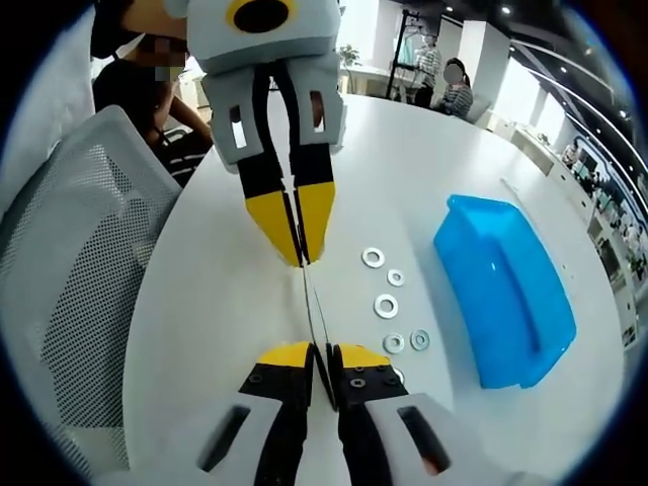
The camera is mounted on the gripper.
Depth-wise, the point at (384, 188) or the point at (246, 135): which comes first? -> point at (246, 135)
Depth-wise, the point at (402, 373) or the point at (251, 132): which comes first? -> point at (251, 132)
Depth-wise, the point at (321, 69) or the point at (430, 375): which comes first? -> point at (321, 69)
